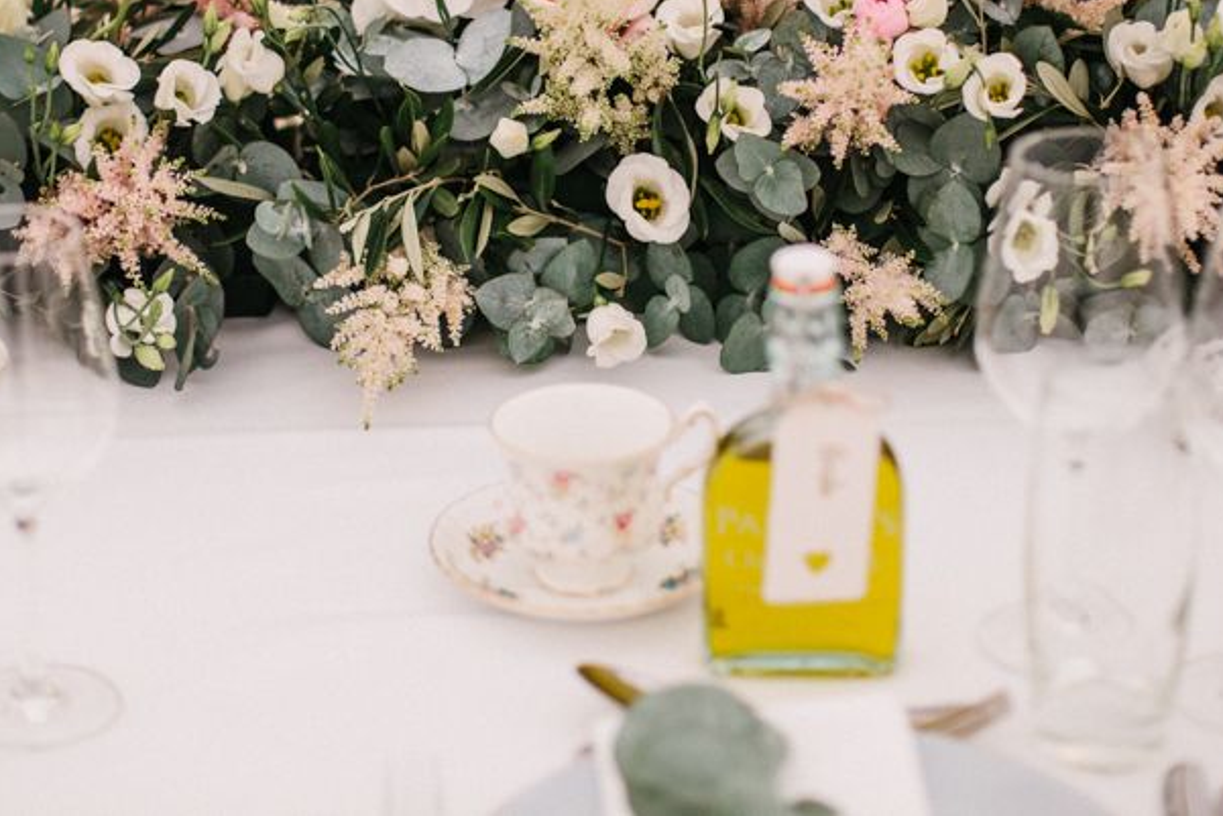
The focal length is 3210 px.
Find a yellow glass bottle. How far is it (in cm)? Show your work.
Location: (802, 503)
Edge pixels: (802, 670), (806, 247)
Apparent span = √((806 − 802)² + (670 − 247)²) = 423 px
Real span ≈ 16.7 cm
Depth = focal length × real span ÷ apparent span = 3210 × 16.7 ÷ 423 = 126.7 cm
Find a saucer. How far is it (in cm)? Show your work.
Location: (517, 585)
Edge pixels: (432, 552), (699, 572)
Apparent span = √((699 − 432)² + (572 − 552)²) = 268 px
Real span ≈ 11.3 cm
Depth = focal length × real span ÷ apparent span = 3210 × 11.3 ÷ 268 = 135.3 cm
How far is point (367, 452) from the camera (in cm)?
148.9
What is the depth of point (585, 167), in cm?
158.6
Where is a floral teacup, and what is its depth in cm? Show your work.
Location: (591, 479)
Edge pixels: (562, 593), (615, 387)
Apparent span = √((615 − 562)² + (593 − 387)²) = 213 px
Real span ≈ 8.8 cm
Depth = focal length × real span ÷ apparent span = 3210 × 8.8 ÷ 213 = 132.6 cm
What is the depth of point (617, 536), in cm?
132.2
